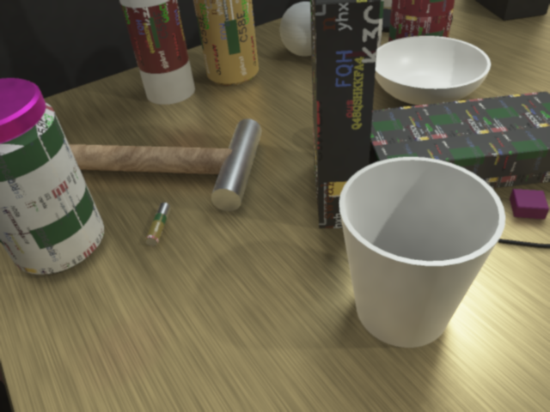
Report the depth value at the bowl @ (430,69). Use centimetres. A rough figure will do. 58
How do the battery @ (157,224) and the spot at pixel (326,39) compare, which is closer to the camera? spot at pixel (326,39)
quick check: the spot at pixel (423,263) or the box @ (341,95) closer to cam? spot at pixel (423,263)
The spot at pixel (331,29) is it farther from camera than the spot at pixel (263,72)? Yes or no? No
What's the as-the-crow-flies distance from the box @ (341,95) to the battery @ (157,224) (centimetres)? A rough figure will do. 19
